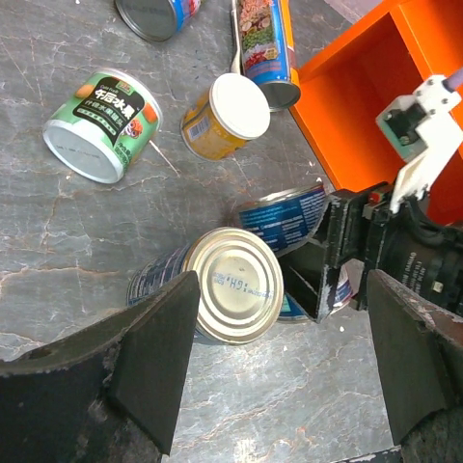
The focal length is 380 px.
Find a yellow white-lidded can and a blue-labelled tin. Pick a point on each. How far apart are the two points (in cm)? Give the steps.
Yellow white-lidded can: pixel (229, 116), depth ~ 35.1 cm
Blue-labelled tin: pixel (153, 19), depth ~ 37.0 cm
Offset in the image plane ~ 12.9 cm
Depth offset = 37.0 - 35.1 = 1.9 cm
Distance = sqrt(offset in the image plane**2 + depth offset**2) = sqrt(12.9**2 + 1.9**2) = 13.0 cm
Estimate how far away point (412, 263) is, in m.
0.252
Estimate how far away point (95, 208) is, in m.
0.322
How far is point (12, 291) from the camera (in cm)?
27.0
